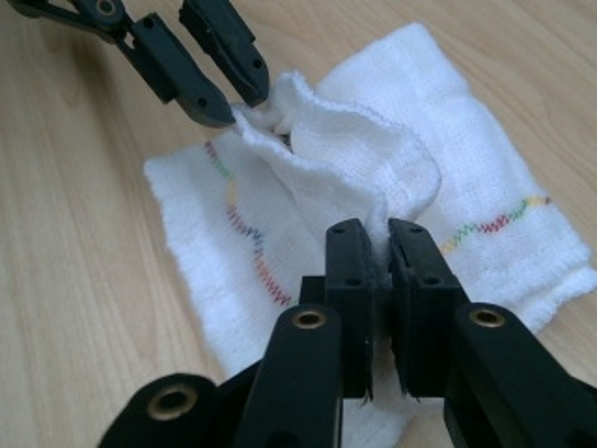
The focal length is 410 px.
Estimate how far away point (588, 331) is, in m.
0.16
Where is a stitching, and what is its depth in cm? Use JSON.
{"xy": [247, 230], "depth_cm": 16.2}
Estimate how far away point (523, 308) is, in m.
0.13
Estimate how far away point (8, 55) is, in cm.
22.4
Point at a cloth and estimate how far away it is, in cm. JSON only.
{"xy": [388, 131], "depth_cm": 12.5}
